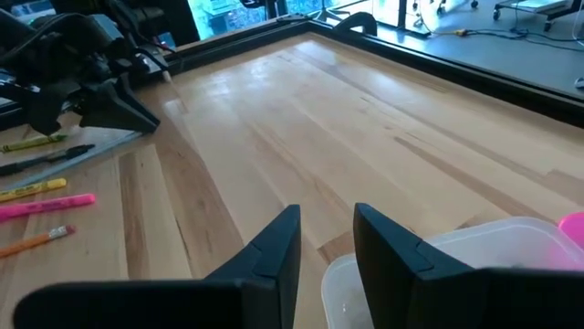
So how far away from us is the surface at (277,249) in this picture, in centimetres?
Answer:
7.1
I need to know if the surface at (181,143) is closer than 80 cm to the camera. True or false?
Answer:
True.
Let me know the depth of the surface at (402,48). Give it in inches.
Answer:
17.4
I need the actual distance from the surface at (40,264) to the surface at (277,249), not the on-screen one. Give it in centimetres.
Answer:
28.0
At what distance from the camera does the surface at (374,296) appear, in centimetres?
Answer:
8.2
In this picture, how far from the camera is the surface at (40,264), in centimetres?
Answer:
24.5
